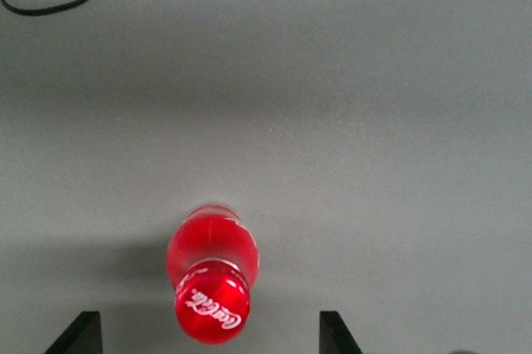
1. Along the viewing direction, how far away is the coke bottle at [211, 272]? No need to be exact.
6 inches
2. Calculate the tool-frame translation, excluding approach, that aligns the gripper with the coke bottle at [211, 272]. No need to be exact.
0 inches right; 1 inch up
